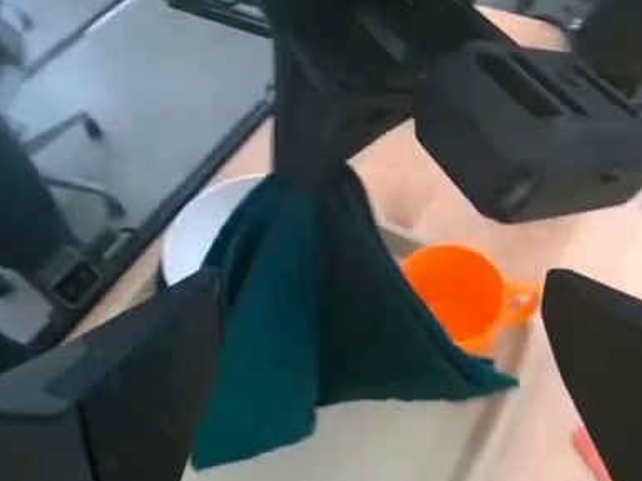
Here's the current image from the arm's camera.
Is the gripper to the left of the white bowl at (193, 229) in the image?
no
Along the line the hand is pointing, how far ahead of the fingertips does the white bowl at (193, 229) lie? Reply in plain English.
In the gripper's forward direction, the gap from the tips to the white bowl at (193, 229) measures 375 mm.
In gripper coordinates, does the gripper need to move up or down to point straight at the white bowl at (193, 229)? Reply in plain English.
For pointing at the white bowl at (193, 229), the required vertical shift in gripper coordinates is down.
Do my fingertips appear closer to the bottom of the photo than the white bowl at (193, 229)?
Yes.
